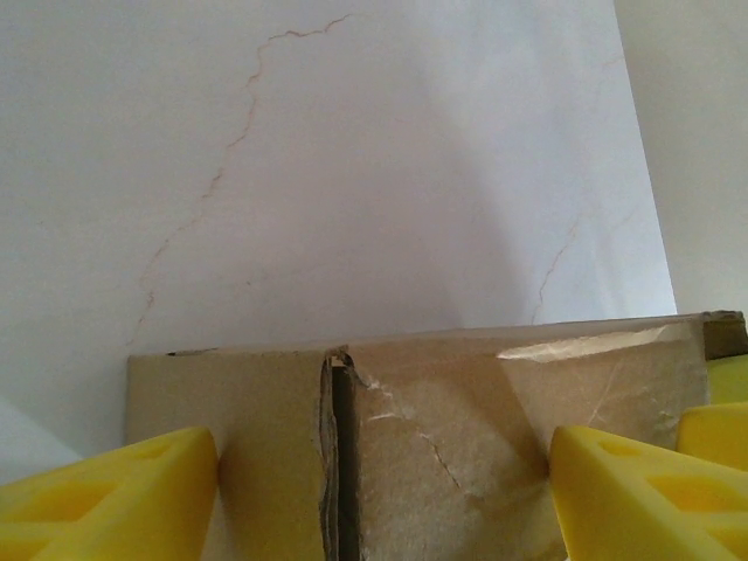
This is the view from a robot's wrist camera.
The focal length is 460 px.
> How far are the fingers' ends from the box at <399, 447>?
2.3 cm
